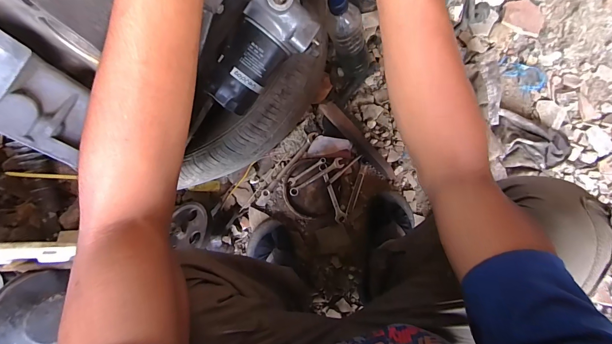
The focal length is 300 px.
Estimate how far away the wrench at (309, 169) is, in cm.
69.8
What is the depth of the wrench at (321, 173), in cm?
70.0
